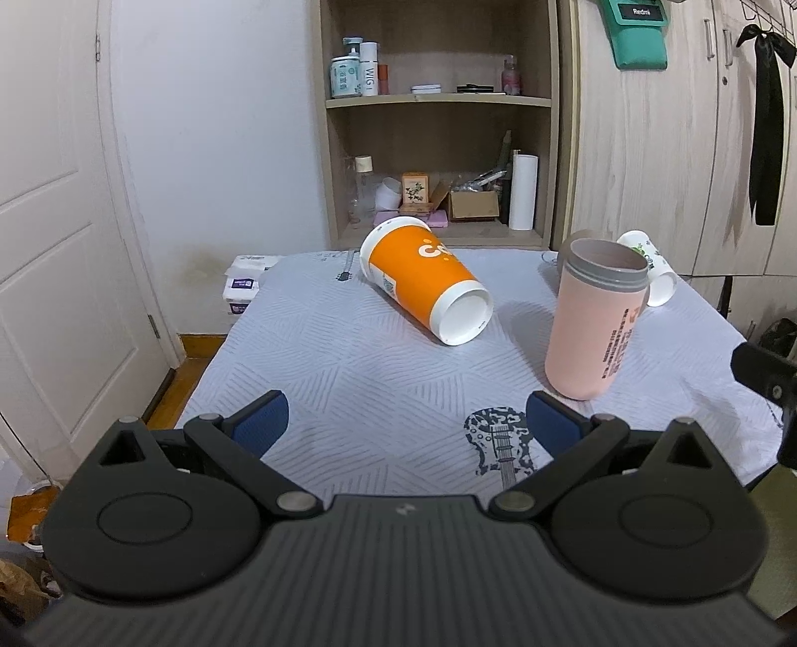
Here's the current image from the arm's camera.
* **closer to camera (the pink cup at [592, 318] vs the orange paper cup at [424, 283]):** the pink cup
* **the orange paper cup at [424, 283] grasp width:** 6.9 cm
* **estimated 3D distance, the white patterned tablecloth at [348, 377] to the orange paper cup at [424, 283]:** 10.4 cm
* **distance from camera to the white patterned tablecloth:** 30.0 cm
